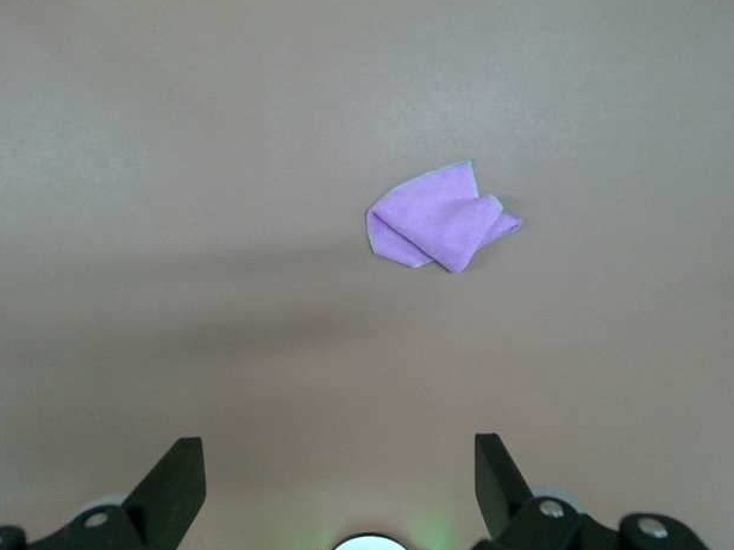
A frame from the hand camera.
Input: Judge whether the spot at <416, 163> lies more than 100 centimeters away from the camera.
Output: no
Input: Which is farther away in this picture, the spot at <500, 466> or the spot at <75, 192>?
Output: the spot at <75, 192>
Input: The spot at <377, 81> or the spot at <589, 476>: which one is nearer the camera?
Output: the spot at <377, 81>
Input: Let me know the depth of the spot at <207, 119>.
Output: 58.3 centimeters
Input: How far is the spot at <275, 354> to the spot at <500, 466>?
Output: 54.9 centimeters
